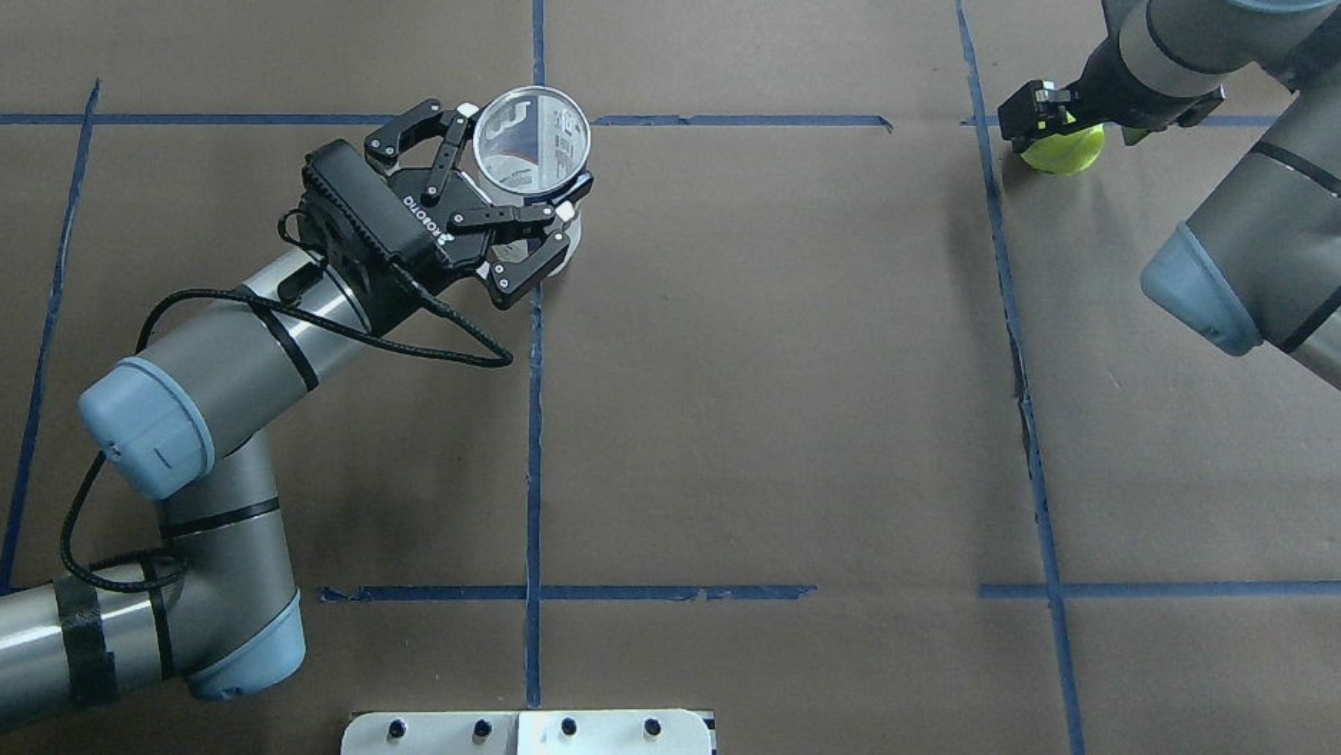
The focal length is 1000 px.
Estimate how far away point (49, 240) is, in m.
0.851
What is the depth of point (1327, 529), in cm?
78.3
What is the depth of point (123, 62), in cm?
91.1
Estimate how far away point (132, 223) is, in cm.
85.8
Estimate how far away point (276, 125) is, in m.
0.896
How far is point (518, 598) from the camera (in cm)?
75.4
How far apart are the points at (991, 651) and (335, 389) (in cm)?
53.9
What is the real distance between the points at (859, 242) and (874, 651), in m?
0.326
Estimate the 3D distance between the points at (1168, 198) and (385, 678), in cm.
76.4
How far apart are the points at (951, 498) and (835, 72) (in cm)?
38.6
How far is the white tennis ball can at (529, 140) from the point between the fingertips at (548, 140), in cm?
6.7
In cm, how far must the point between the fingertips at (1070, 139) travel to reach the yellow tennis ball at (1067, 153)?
2.3
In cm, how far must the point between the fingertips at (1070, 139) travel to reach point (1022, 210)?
7.0
